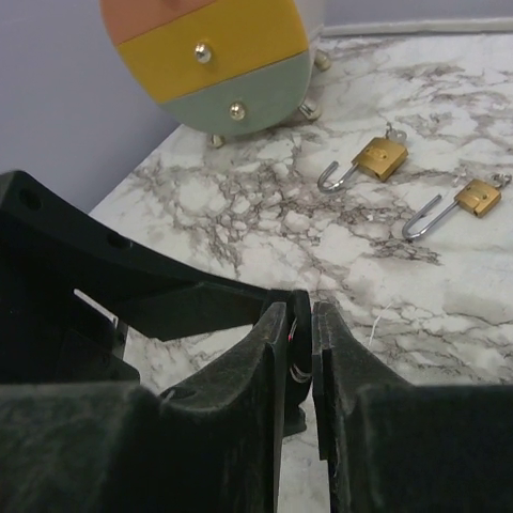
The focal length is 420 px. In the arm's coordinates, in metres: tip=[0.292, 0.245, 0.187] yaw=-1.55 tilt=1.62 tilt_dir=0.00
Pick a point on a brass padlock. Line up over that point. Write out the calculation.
Brass padlock: pixel (384, 154)
Going straight down, the gripper lands at: (413, 454)
Gap right in the image: about 0.025 m, after correcting for the viewing angle (in raw pixels, the point is left of the landing spot)
Gap up in the image: about 0.279 m
Image right, in the arm's axes = (cos(yaw), sin(yaw)) = (cos(-1.55), sin(-1.55)) = (0.021, -1.000)
Image up, in the arm's axes = (-sin(yaw), cos(yaw)) = (1.000, 0.021)
Move = gap right * image right + gap up * image up = 0.025 * (0.021, -1.000) + 0.279 * (1.000, 0.021) = (0.280, -0.019) m
New position = tip + move = (0.292, 0.245) + (0.280, -0.019) = (0.572, 0.226) m
Length of the move = sqrt(0.280^2 + (-0.019)^2) = 0.281 m
Already lined up (within 0.02 m)? 0.281 >= 0.02, so no
